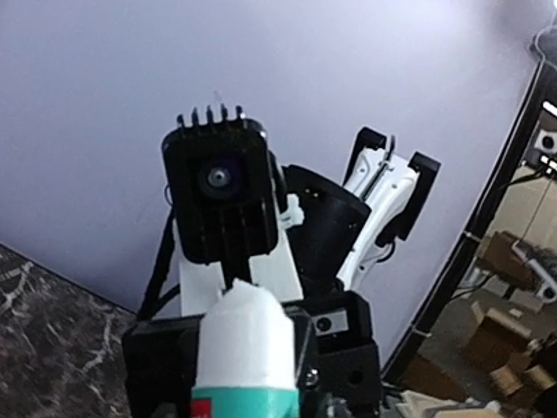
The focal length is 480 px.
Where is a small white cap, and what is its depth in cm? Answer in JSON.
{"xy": [246, 332], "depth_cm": 9.6}
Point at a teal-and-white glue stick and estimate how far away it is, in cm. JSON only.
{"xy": [243, 409], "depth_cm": 8.7}
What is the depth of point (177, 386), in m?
0.165
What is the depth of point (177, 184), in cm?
16.2
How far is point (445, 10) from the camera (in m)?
0.732
